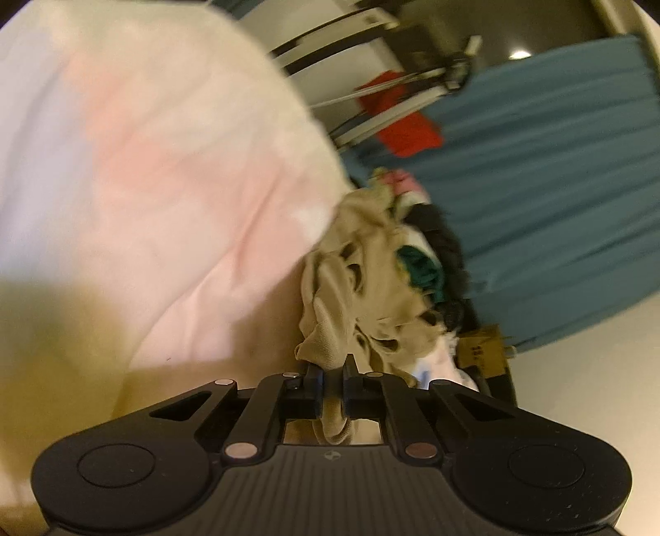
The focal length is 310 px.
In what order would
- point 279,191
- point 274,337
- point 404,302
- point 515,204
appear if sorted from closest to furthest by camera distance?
1. point 274,337
2. point 279,191
3. point 404,302
4. point 515,204

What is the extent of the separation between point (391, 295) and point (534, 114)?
1391 mm

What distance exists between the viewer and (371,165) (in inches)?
53.70

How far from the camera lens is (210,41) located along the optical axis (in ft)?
0.82

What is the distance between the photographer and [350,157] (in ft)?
3.99

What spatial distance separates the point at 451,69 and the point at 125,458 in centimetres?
95.8

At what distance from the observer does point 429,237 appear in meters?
1.14

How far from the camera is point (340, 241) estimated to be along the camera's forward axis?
0.35 meters

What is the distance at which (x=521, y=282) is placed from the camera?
1527mm

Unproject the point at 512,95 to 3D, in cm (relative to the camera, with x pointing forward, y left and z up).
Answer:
(103.7, -83.6, 89.5)

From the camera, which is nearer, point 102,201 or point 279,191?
point 102,201

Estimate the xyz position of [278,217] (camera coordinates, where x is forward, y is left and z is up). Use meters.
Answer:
(0.285, 0.052, 0.067)

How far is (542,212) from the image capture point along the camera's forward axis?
4.328 feet

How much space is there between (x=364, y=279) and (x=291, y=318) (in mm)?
122

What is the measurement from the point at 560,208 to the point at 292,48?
1507 millimetres

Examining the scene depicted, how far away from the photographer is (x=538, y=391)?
154.0 cm

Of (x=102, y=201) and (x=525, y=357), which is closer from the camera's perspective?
(x=102, y=201)

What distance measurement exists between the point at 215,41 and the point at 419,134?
2.909 feet

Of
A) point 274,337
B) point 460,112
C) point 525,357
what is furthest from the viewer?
point 525,357

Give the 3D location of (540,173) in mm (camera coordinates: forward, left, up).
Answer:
(1220, -1049, 578)

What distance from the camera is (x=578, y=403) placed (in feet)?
4.17

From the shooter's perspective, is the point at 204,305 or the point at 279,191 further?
the point at 279,191

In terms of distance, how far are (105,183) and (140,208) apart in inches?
1.15
